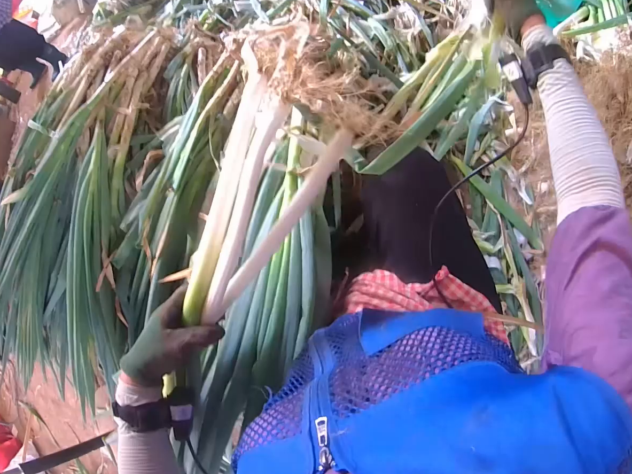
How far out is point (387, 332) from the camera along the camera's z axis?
0.319 m

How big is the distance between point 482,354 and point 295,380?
0.198 meters

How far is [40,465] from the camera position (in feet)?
1.946

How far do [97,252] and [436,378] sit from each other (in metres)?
0.705

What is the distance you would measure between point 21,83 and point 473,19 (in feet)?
10.531

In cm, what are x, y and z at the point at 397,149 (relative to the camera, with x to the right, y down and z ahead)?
(12.1, -12.5, 46.0)

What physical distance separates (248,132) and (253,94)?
4.6 centimetres

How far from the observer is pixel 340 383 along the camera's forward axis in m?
0.278

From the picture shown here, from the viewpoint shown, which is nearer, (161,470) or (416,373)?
(416,373)

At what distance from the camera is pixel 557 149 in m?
0.298

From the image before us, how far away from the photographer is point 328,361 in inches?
13.79

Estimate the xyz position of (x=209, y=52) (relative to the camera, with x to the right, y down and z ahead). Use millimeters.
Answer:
(-314, -581, 874)

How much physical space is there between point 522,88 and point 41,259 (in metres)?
1.008

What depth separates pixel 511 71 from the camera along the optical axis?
33.8 cm

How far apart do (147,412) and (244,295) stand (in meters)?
0.231

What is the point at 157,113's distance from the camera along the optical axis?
83.4 centimetres

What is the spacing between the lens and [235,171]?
1.171ft

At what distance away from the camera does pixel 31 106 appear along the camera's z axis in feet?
5.497

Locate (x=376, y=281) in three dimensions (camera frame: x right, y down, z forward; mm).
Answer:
(100, 72, 528)
